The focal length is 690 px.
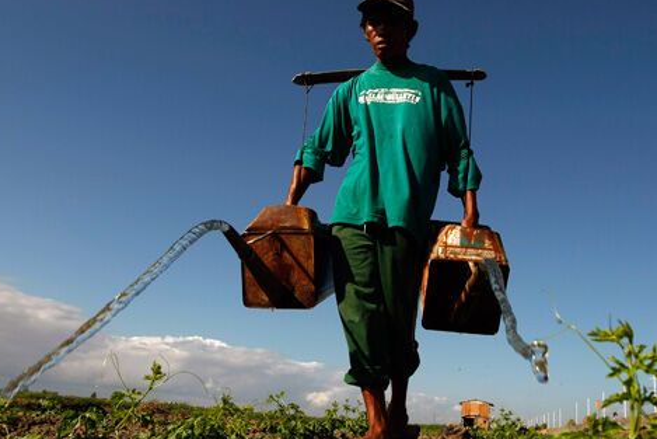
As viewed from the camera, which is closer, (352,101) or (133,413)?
(133,413)

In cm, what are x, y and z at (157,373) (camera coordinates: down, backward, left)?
(74, -328, 83)

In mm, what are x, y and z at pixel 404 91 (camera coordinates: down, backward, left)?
(-817, -4414, -484)

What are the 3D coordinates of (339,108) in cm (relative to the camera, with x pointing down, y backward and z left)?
(-75, -465, -8)

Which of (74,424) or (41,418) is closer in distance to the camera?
(74,424)

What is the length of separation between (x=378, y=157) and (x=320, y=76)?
1.19 m

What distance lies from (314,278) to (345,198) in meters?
0.54

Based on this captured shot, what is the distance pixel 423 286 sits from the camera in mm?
4100

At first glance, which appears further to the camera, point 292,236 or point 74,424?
point 292,236

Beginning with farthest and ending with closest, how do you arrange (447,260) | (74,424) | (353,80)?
(353,80)
(447,260)
(74,424)

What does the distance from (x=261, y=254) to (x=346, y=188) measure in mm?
684

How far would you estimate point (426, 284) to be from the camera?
13.3 feet

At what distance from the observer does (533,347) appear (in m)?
2.53

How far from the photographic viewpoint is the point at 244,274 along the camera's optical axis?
4.15 meters

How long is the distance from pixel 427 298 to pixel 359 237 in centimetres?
54

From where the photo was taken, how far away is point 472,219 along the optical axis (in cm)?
425

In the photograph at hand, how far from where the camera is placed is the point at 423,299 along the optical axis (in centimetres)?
412

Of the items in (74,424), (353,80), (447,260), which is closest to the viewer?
(74,424)

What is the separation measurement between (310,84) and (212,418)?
2736 millimetres

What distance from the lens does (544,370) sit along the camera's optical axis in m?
2.48

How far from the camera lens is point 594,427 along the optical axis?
1696mm

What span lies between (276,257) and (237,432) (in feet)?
3.42

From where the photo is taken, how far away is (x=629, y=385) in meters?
1.63
